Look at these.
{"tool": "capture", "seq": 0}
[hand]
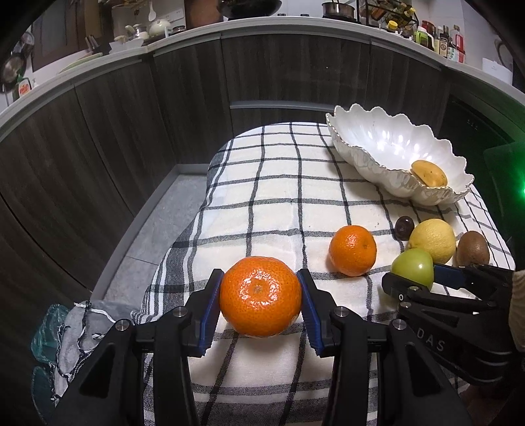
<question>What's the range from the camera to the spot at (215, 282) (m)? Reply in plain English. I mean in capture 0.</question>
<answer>The distance from the camera to the spot at (215, 282) is 0.099 meters.</answer>
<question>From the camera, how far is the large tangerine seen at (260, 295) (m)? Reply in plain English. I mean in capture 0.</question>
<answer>The estimated depth of the large tangerine seen at (260, 295) from the camera is 0.091 meters.</answer>
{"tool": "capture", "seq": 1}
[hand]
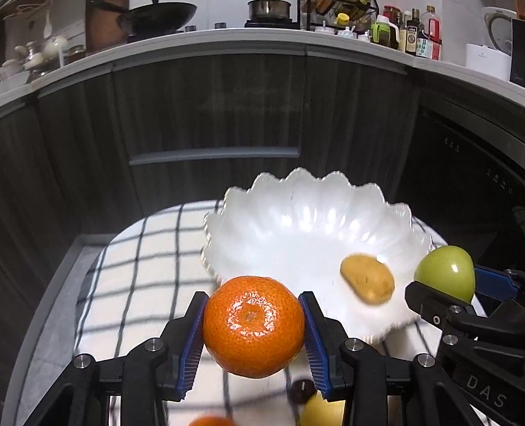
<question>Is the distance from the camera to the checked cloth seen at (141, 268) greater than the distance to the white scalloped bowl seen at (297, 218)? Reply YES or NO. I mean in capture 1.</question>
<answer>NO</answer>
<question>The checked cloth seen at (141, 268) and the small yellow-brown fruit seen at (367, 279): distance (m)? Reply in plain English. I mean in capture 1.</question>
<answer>Taking depth into account, the checked cloth seen at (141, 268) and the small yellow-brown fruit seen at (367, 279) are 0.290 meters apart.</answer>
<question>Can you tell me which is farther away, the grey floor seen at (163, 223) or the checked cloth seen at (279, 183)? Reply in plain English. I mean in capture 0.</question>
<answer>Ranking the grey floor seen at (163, 223) and the checked cloth seen at (279, 183) by depth, the farther comes out as the grey floor.</answer>
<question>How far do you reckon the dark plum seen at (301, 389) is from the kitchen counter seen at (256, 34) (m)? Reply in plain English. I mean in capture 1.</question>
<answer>The Euclidean distance from the dark plum seen at (301, 389) to the kitchen counter seen at (256, 34) measures 0.757 meters.</answer>
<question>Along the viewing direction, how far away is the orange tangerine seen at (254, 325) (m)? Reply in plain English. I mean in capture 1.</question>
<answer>From the lens, the orange tangerine seen at (254, 325) is about 0.087 meters away.</answer>
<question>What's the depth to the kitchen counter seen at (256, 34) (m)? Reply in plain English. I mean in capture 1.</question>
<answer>Seen from the camera, the kitchen counter seen at (256, 34) lies at a depth of 0.566 meters.</answer>
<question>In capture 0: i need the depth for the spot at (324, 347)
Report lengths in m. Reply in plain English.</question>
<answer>The spot at (324, 347) is at a depth of 0.060 meters.</answer>
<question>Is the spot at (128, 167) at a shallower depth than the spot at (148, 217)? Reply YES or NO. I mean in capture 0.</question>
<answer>YES</answer>
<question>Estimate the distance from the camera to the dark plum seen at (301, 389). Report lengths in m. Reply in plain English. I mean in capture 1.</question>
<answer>In camera coordinates, the dark plum seen at (301, 389) has a depth of 0.175 meters.</answer>
